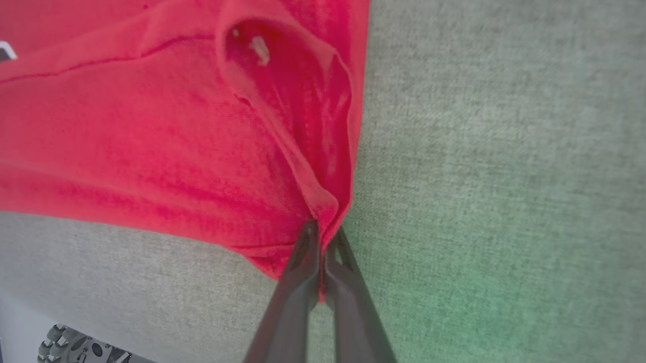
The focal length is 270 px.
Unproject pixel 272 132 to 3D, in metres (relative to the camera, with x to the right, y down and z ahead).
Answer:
(-0.016, -0.016, 0.086)

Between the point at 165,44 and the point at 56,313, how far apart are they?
0.589 ft

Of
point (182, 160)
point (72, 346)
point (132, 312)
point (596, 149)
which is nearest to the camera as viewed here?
point (596, 149)

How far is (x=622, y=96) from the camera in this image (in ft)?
0.218

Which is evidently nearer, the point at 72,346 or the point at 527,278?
the point at 527,278

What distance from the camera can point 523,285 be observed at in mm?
80

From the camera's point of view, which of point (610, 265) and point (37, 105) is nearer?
point (610, 265)

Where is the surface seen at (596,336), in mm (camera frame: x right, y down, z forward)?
(81, 46, 78)

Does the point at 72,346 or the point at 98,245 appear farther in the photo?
the point at 72,346

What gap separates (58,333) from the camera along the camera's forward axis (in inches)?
15.77

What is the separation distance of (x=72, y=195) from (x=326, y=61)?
0.413 feet

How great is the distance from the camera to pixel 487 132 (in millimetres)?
74

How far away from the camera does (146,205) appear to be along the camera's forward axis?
0.108 m

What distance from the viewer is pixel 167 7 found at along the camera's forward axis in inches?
3.33

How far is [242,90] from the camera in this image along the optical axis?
83 millimetres

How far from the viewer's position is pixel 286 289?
0.067m

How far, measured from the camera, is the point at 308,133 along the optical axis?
8.5cm

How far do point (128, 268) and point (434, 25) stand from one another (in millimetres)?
157

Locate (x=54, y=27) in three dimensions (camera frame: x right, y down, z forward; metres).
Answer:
(-0.106, -0.061, 0.100)

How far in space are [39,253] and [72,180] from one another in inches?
2.65

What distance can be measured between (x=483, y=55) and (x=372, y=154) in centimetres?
3.9

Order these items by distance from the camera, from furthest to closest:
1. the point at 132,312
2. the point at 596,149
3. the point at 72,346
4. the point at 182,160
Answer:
the point at 72,346 > the point at 132,312 > the point at 182,160 > the point at 596,149

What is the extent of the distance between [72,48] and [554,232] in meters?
0.172
